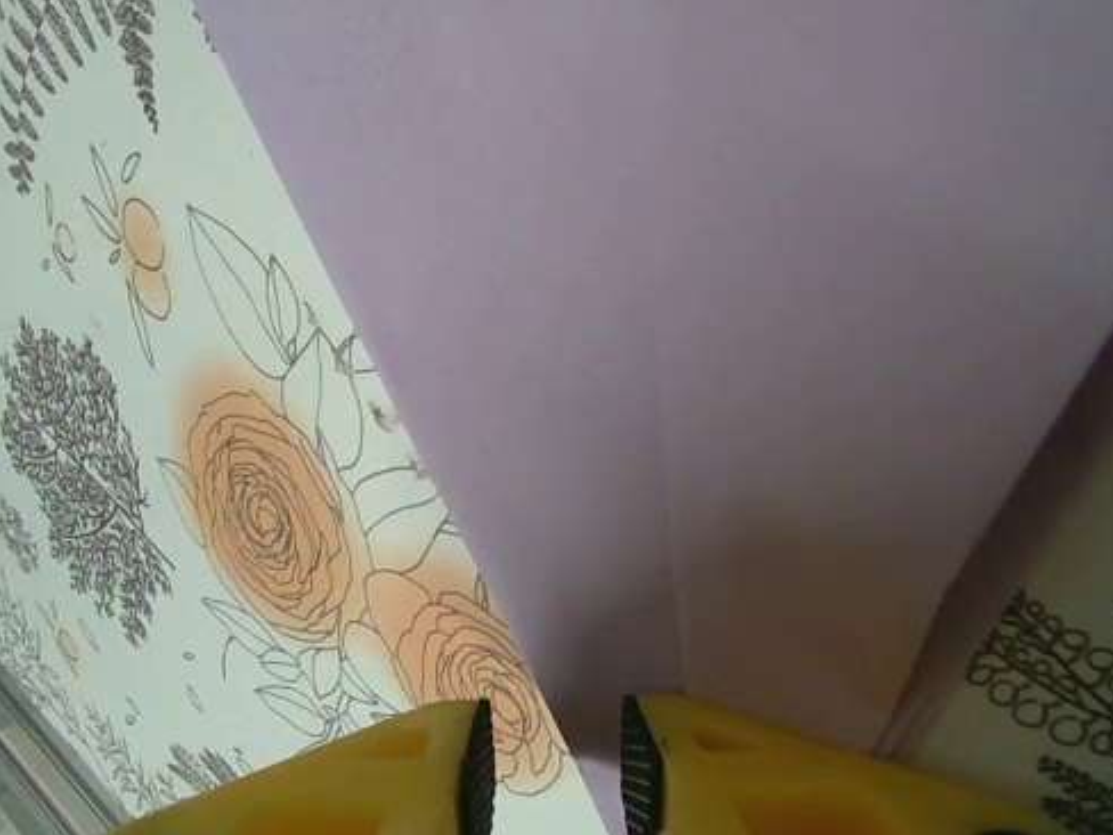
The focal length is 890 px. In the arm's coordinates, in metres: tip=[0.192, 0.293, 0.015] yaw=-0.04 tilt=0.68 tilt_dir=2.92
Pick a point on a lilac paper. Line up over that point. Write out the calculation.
Lilac paper: pixel (735, 188)
Where the gripper would land: (589, 714)
Gap right in the picture ~ 0.015 m
Gap up in the picture ~ 0.057 m
Picture right, in the arm's axes = (cos(yaw), sin(yaw)) = (cos(-0.04), sin(-0.04)) = (0.999, -0.040)
Picture up, in the arm's axes = (-sin(yaw), cos(yaw)) = (0.040, 0.999)
Move = gap right * picture right + gap up * picture up = 0.015 * (0.999, -0.040) + 0.057 * (0.040, 0.999) = (0.017, 0.056) m
New position = tip + move = (0.192, 0.293) + (0.017, 0.056) = (0.209, 0.349) m
Distance to move = sqrt(0.017**2 + 0.056**2) = 0.059 m
Already lined up (within 0.02 m)? 0.059 >= 0.02, so no
